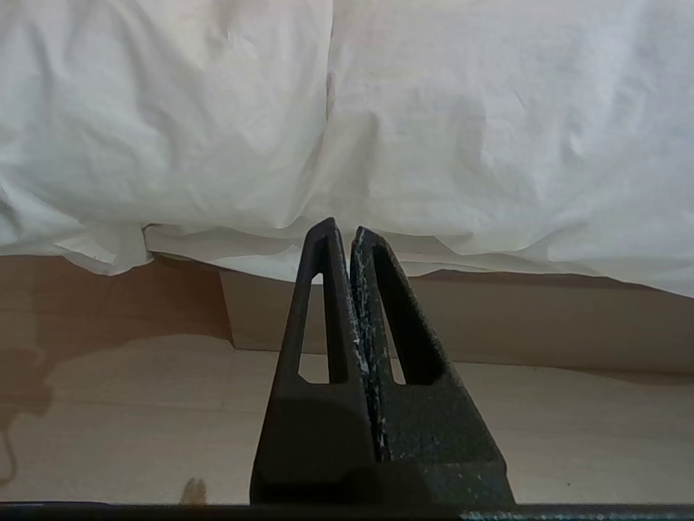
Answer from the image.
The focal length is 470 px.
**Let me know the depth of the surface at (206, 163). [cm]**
46.0 centimeters

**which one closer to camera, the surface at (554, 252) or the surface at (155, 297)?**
the surface at (554, 252)

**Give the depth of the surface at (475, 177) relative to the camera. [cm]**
46.7 centimeters

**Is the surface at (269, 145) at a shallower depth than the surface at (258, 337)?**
yep

